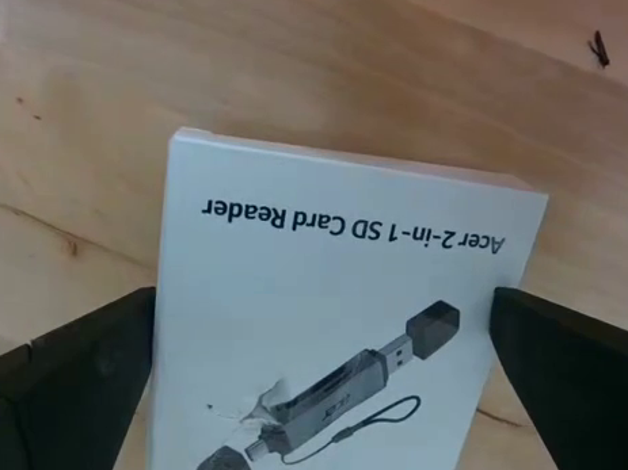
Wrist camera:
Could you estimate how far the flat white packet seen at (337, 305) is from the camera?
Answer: The camera is 106 mm from the flat white packet seen at (337, 305).
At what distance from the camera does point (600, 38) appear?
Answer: The depth is 107 mm.
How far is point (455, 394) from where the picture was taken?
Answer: About 117 mm from the camera.
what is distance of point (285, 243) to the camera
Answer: 100 mm from the camera.
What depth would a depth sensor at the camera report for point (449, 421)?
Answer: I'd say 119 mm.
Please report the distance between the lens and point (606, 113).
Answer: I'd say 112 mm.
